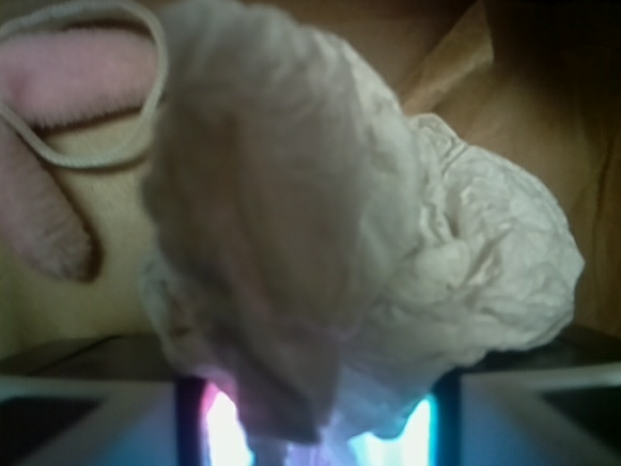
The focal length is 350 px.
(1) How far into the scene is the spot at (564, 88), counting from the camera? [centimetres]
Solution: 7.4 centimetres, roughly.
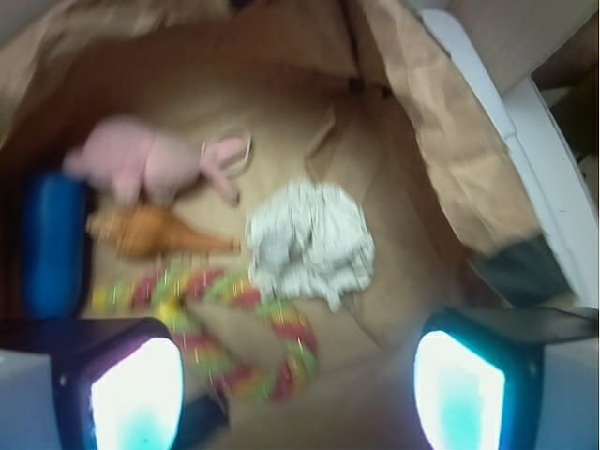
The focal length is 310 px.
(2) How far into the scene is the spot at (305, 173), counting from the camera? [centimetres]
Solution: 19.8 centimetres, roughly.
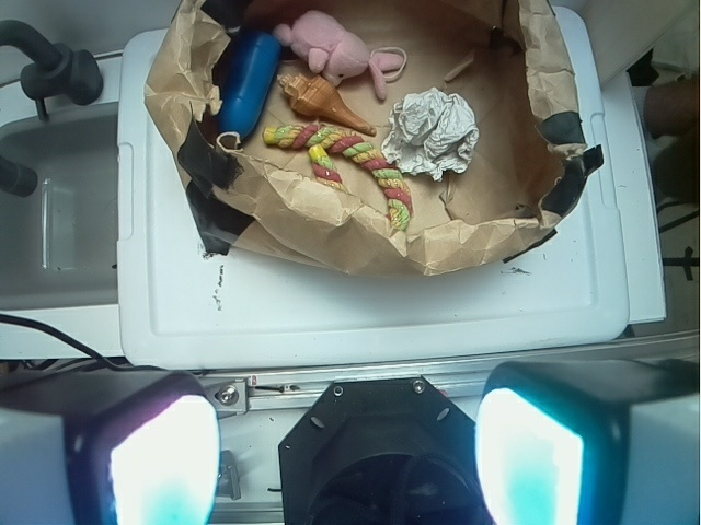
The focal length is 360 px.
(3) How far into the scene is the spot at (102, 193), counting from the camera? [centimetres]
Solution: 29.5 centimetres, roughly.
